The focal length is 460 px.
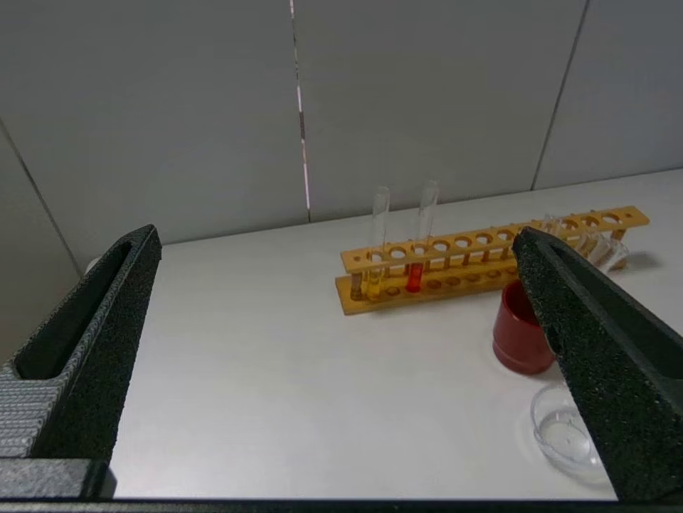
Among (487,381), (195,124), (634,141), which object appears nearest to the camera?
(487,381)

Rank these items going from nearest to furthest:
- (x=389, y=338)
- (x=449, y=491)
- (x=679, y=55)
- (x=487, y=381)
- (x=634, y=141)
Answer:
1. (x=449, y=491)
2. (x=487, y=381)
3. (x=389, y=338)
4. (x=679, y=55)
5. (x=634, y=141)

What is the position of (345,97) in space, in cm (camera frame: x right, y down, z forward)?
(0.4, -23.1, 67.0)

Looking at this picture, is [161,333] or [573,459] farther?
[161,333]

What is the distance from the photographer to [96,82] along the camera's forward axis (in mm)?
568

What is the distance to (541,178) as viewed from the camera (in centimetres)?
83.4

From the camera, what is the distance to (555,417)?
20.20 inches

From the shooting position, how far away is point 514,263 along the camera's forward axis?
629 millimetres

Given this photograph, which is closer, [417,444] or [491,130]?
[417,444]

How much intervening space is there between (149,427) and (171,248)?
1.020 ft

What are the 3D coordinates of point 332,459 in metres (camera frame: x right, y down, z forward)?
(-0.010, 0.211, 0.477)

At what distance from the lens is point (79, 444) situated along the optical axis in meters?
0.074

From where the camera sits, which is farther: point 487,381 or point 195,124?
point 195,124

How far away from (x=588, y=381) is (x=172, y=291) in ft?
2.088

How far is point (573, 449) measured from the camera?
0.486m

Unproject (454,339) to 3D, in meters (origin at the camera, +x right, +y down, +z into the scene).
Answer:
(0.138, 0.103, 0.586)

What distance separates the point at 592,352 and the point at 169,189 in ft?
2.290

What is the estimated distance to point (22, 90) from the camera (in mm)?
548

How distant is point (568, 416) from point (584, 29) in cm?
52.6

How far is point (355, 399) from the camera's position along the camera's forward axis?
0.528 m

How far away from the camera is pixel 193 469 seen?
0.469 metres

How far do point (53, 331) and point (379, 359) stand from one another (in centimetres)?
50.9

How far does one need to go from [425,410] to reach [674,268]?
1.380ft
